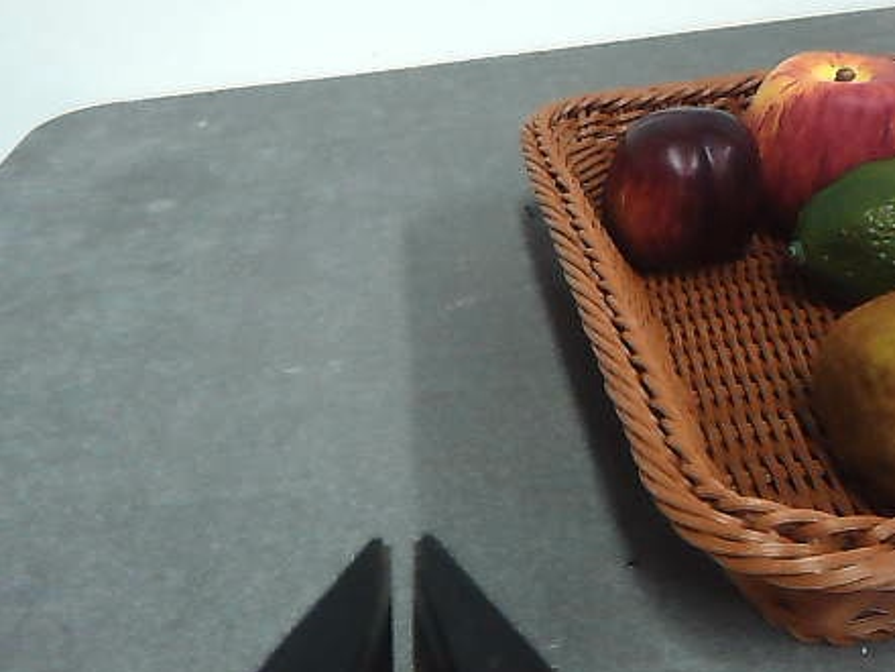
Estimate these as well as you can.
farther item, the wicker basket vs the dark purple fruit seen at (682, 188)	The dark purple fruit.
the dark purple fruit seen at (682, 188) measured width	6 cm.
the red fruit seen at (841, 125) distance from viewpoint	35 cm.
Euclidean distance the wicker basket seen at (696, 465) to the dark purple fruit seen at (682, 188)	17 cm.
